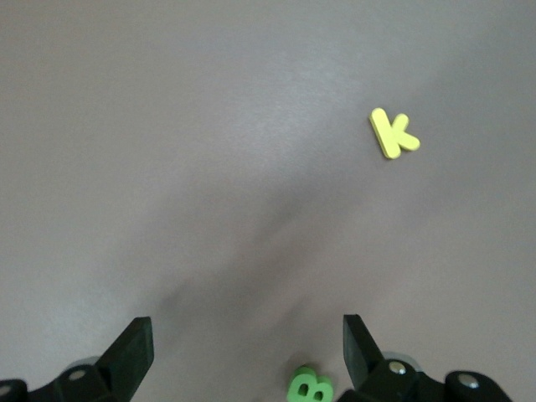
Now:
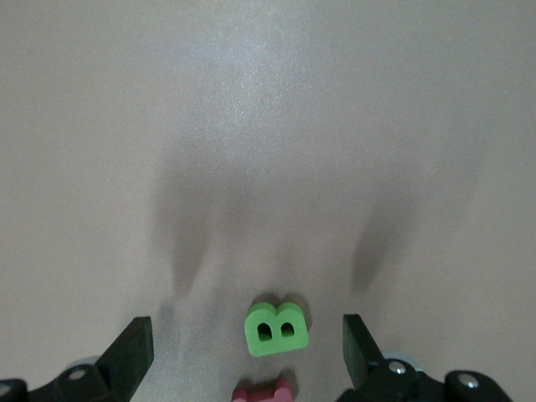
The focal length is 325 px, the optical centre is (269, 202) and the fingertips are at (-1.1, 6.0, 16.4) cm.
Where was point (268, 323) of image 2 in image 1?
[308, 385]
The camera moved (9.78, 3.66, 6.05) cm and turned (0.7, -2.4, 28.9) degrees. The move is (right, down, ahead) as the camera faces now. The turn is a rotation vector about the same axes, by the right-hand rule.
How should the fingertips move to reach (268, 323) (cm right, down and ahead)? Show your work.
Same point in image 1: (308, 385)
Lens distortion: small
Corrected for the turn = (308, 385) rotated by (-0.7, 2.4, -28.9) degrees = (408, 346)
Shift in x = 408 - 268 = 140 px
Pixels from centre = 408 - 269 = 139 px
Depth = (focal length * move right - pixels from centre * move ahead) / shift = (325 * 9.78 - 139 * 6.05) / 140 = (3178.5 - 840.95) / 140 = 2337.55 / 140 = 16.7 cm
Right of the camera = (x - centre x) * depth / focal length = (268 - 269) * 16.7 / 325 = -0.1 cm
Down from the camera = (y - centre y) * depth / focal length = (323 - 202) * 16.7 / 325 = 6.2 cm
Offset = (right, down, depth) - fingertips = (-0.1, 6.2, 16.7) - (-1.1, 6.0, 16.4) = (1.0, 0.2, 0.3) cm
Is that point where the fingertips would close? yes
